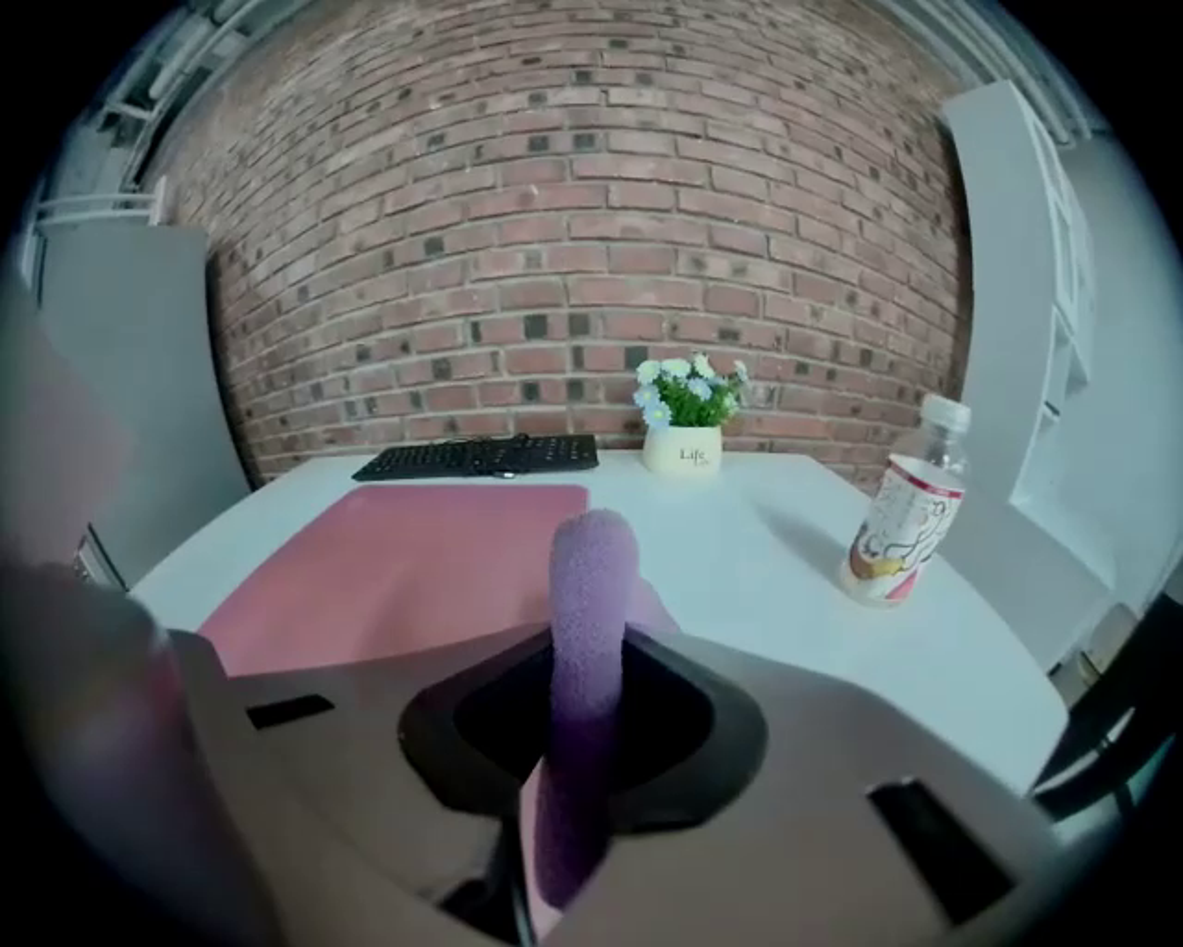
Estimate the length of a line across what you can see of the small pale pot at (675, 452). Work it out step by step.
True span ≈ 12.2 cm
Edges: (644, 452), (721, 452)
Apparent span = 721 − 644 = 77 px
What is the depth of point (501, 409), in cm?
52.4
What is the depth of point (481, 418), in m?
0.53
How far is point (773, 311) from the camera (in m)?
0.43
